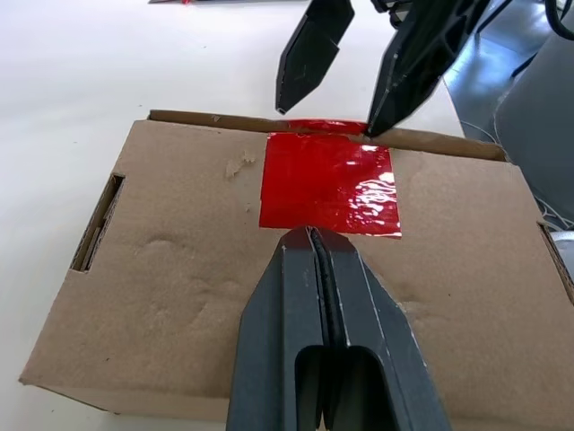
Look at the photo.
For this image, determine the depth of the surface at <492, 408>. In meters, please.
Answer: 0.08 meters
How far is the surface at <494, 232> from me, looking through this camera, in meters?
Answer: 0.11 meters
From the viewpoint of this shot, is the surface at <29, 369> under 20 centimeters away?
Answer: Yes
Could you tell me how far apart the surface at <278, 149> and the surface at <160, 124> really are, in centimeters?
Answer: 4 centimeters
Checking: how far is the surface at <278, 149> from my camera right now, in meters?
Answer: 0.13 meters
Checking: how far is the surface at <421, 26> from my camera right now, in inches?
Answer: 5 inches
